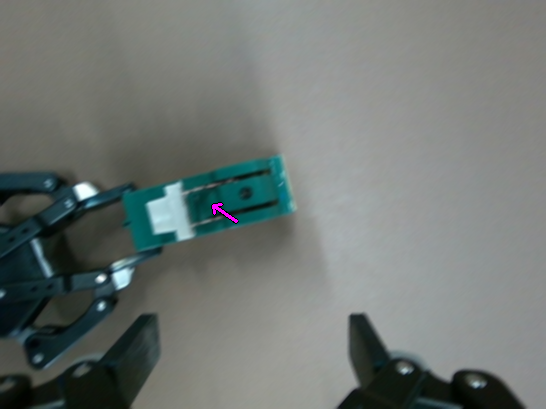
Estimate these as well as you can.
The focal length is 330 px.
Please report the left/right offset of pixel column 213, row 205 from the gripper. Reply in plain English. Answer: I need to move sideways to line up with pixel column 213, row 205, and the move is 3.2 centimeters left.
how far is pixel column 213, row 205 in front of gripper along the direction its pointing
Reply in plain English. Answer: The forward distance from the fingertips along the tool axis to pixel column 213, row 205 is 7.6 centimeters.
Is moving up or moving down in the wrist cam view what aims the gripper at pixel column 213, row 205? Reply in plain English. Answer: In the gripper's camera frame, the direction toward pixel column 213, row 205 is up.
